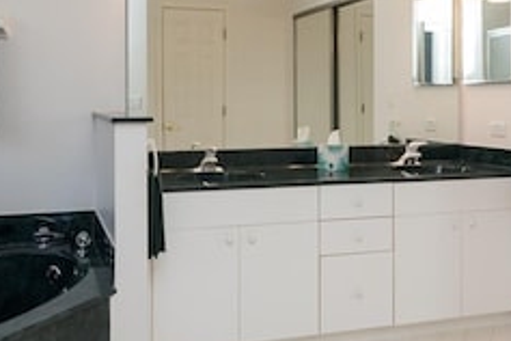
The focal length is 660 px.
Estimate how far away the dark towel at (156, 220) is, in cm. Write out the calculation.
Edges: (156, 173), (156, 257)
Physical size ≈ 32.6 cm
Size in pixels = 257 - 173 = 84 px
Depth = focal length * physical size / size in pixels = 660 * 32.6 / 84 = 256.1 cm
